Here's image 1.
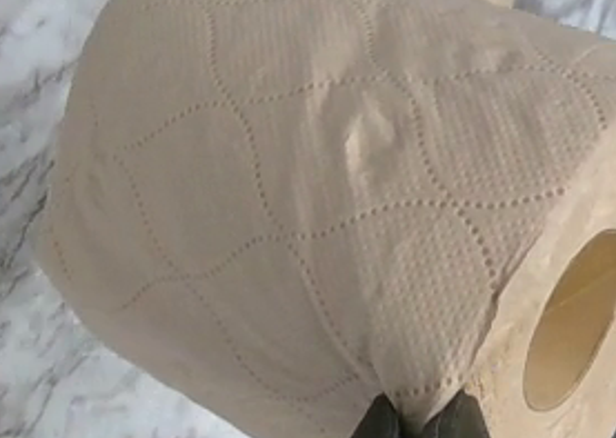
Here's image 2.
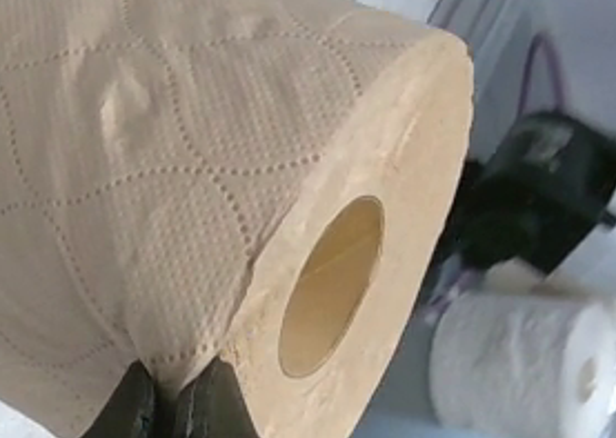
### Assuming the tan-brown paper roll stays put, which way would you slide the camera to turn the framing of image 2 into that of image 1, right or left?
left

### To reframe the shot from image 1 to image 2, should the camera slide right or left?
right

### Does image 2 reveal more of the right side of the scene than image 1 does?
yes

